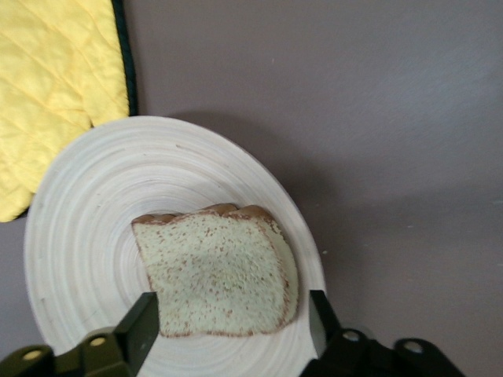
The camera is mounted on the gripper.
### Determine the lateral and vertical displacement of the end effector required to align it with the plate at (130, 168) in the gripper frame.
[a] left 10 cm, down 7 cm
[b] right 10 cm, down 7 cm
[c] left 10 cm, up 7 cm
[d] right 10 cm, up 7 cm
c

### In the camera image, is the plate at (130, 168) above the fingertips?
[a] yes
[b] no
a

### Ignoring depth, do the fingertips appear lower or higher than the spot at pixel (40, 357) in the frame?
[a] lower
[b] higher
b

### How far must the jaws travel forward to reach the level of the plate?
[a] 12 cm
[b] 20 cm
a

